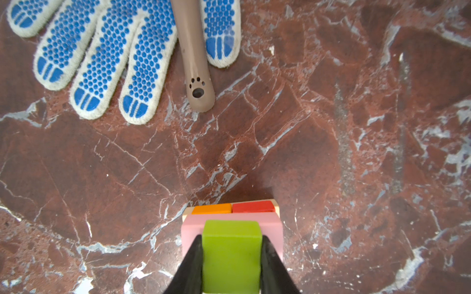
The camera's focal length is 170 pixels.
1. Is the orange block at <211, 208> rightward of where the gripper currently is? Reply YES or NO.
NO
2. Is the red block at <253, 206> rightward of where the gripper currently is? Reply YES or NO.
YES
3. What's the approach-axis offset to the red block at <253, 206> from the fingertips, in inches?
1.1
